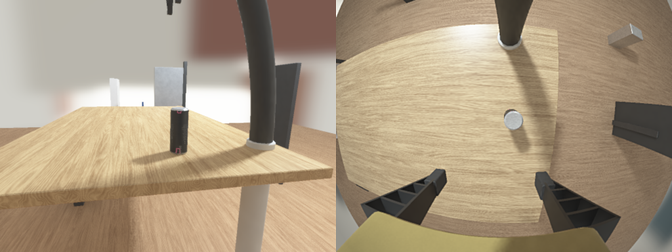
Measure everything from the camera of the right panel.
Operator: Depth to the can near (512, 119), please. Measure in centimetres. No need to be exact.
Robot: 38 centimetres
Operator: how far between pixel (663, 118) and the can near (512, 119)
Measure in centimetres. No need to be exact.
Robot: 132 centimetres
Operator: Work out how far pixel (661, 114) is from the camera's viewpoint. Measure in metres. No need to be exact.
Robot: 0.67 metres
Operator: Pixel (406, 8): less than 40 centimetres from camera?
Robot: No
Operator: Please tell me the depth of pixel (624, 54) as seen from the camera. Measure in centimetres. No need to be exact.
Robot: 121 centimetres
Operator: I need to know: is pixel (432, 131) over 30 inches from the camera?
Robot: No
